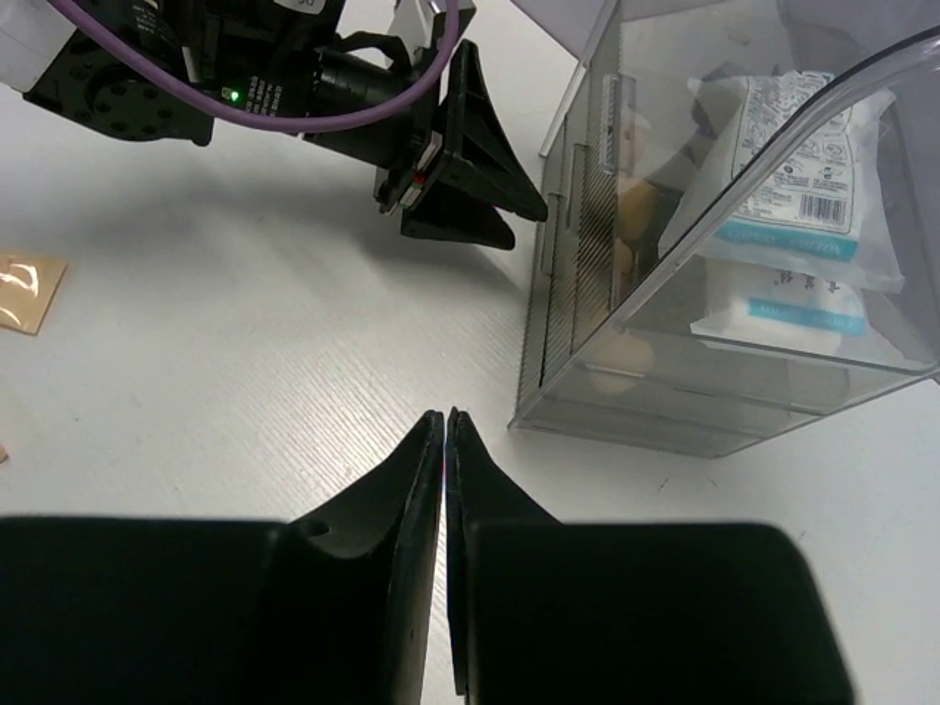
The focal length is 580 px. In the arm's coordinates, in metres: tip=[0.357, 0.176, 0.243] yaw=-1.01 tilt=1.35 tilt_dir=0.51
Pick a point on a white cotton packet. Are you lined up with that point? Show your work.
White cotton packet: pixel (814, 221)
Going straight down, the gripper lands at: (381, 548)
Error right in the picture: about 0.171 m
Error up in the picture: about 0.122 m
Picture right, in the arm's axes = (cos(yaw), sin(yaw)) = (cos(-1.01), sin(-1.01)) = (0.532, -0.847)
Picture up, in the arm's axes = (-sin(yaw), cos(yaw)) = (0.847, 0.532)
Move = error right * picture right + error up * picture up = 0.171 * (0.532, -0.847) + 0.122 * (0.847, 0.532) = (0.194, -0.080) m
Target = tip + move = (0.357, 0.176) + (0.194, -0.080) = (0.551, 0.096) m
Length of the move = sqrt(0.194^2 + (-0.080)^2) = 0.210 m
Lined up (within 0.02 m)? 0.210 >= 0.02, so no
